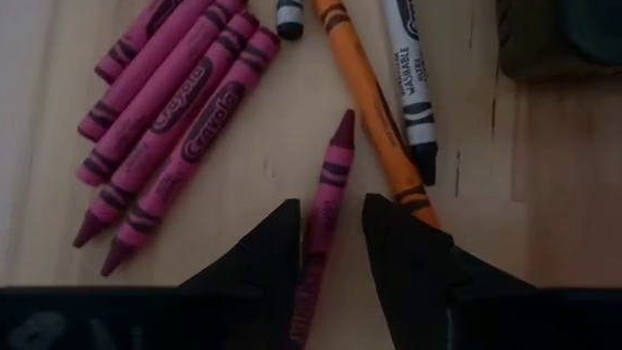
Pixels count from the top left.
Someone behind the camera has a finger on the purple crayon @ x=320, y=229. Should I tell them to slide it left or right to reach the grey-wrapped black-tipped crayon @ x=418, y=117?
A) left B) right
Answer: B) right
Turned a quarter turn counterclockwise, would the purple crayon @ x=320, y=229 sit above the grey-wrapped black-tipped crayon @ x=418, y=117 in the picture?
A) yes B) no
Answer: B) no
